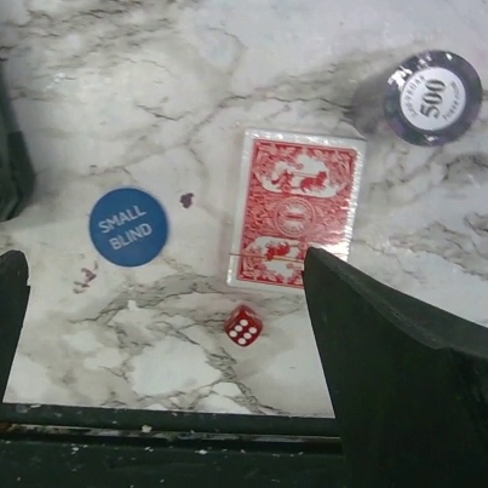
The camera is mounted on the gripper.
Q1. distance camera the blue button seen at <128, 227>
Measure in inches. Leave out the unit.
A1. 11.4

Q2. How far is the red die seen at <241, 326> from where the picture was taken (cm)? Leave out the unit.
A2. 27.6

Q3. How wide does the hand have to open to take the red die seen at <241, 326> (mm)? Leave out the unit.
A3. 21

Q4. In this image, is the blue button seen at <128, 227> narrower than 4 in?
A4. Yes.

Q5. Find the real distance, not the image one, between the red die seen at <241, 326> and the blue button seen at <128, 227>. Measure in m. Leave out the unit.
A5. 0.089

